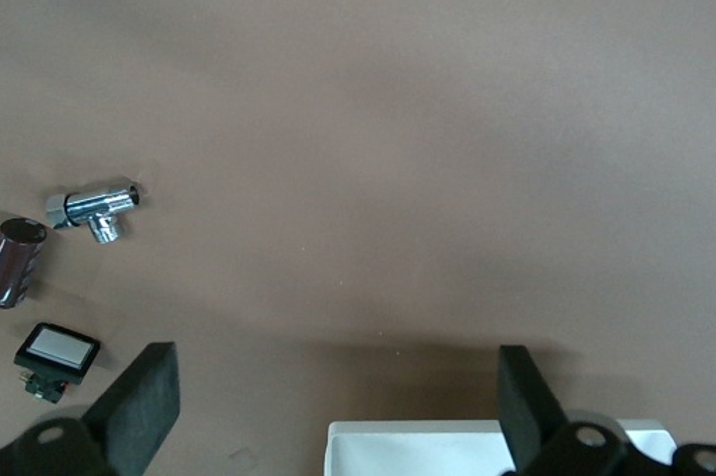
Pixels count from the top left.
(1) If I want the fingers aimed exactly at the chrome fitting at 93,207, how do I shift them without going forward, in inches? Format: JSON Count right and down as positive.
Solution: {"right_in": -7.2, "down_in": -0.7}
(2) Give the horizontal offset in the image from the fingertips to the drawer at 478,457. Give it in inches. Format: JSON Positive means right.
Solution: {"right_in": 3.4}
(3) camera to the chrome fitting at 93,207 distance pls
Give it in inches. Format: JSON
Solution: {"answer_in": 14.6}
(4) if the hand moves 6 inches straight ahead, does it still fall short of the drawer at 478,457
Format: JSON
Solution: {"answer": true}
